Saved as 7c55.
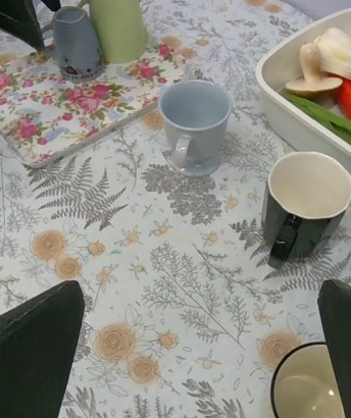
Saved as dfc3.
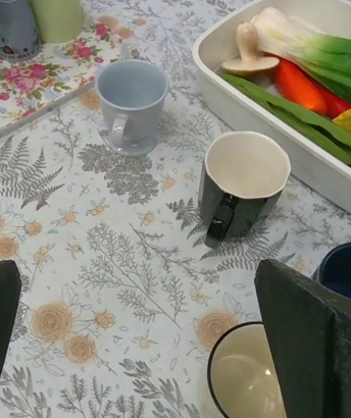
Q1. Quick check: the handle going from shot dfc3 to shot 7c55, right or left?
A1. Right.

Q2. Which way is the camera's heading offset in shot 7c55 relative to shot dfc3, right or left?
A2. Left.

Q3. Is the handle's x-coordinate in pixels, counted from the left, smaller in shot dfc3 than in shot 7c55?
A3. Yes.

